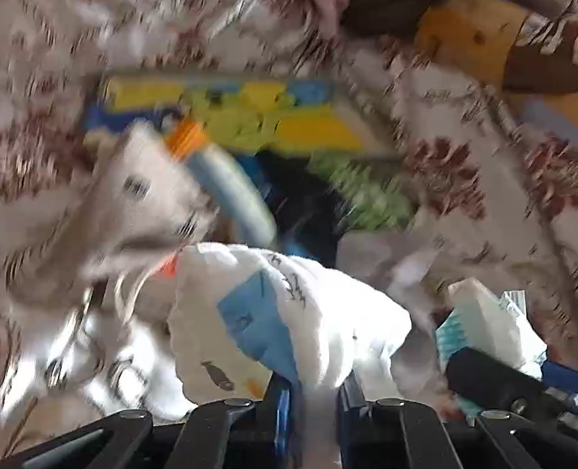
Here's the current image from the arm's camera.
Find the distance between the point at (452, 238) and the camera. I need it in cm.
51.7

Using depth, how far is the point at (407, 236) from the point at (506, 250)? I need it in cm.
15.6

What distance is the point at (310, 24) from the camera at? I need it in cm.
86.1

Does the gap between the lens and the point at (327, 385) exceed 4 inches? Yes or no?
yes

